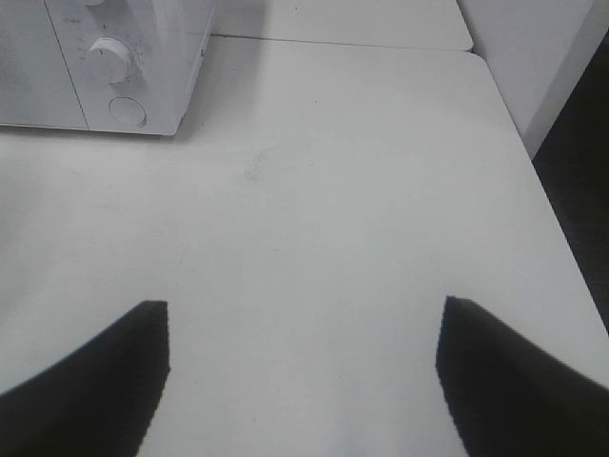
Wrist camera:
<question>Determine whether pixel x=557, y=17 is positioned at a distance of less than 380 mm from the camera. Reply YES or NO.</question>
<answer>NO</answer>
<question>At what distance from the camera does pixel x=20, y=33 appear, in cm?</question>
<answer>43.4</answer>
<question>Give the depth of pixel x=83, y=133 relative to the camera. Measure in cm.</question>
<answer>53.5</answer>
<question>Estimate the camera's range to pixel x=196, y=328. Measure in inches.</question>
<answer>15.2</answer>
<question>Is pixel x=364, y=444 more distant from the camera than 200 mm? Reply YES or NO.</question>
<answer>YES</answer>
